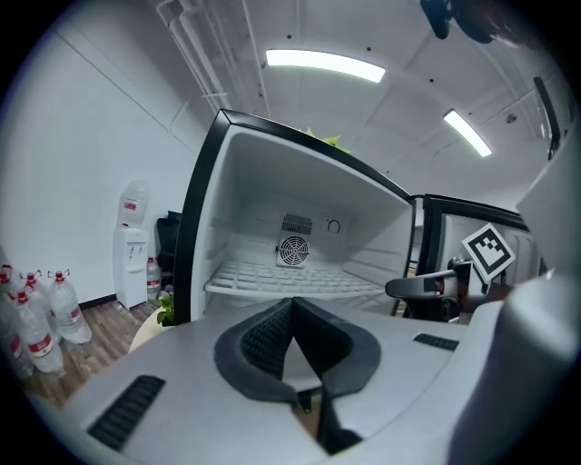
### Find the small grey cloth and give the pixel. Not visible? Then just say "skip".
skip

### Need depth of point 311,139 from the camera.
Point 311,139 sits 16 centimeters from the camera.

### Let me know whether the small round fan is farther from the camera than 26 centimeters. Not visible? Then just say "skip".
yes

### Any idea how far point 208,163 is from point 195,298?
Between point 208,163 and point 195,298, the distance is 15 centimeters.

